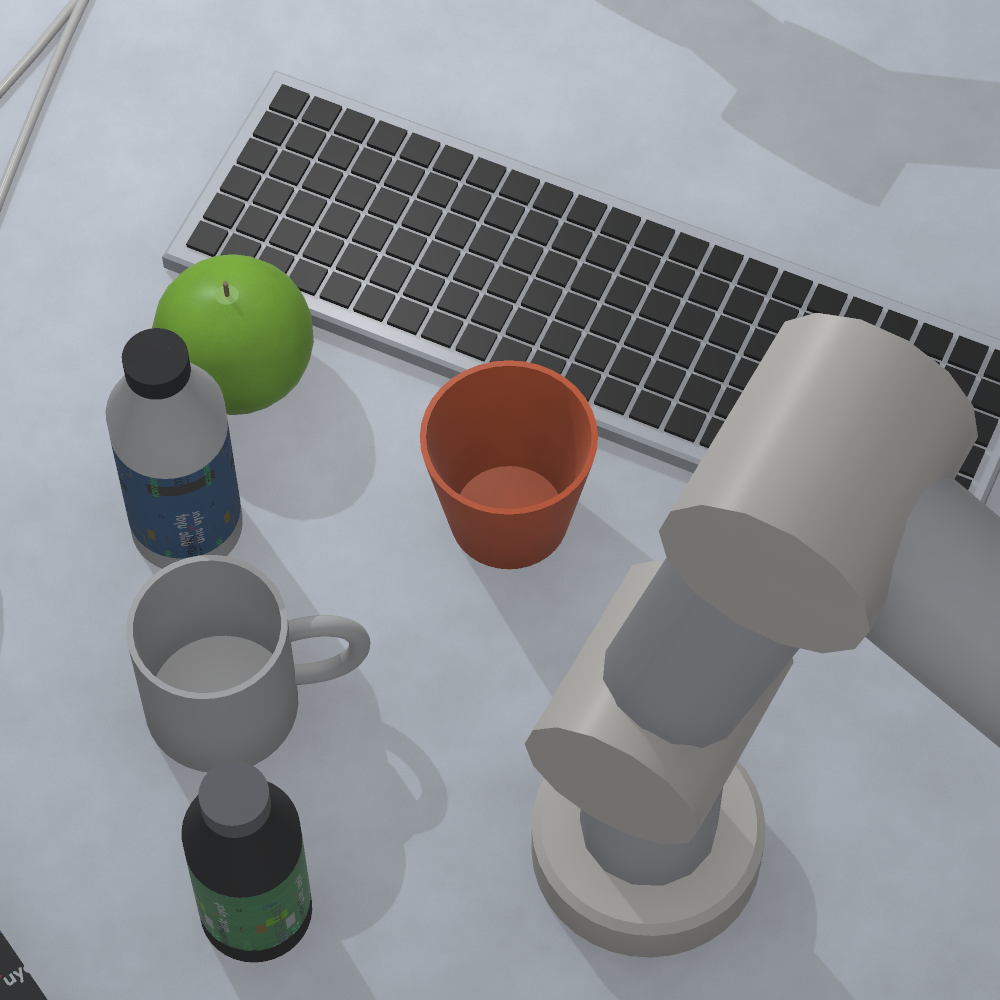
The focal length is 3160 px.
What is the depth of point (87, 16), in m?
1.71
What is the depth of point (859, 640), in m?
1.09
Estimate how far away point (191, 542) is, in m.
1.52
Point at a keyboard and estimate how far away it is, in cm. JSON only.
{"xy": [532, 273], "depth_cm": 161.1}
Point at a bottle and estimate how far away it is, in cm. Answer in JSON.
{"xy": [173, 452], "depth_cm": 144.6}
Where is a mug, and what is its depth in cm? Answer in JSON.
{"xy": [220, 649], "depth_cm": 151.9}
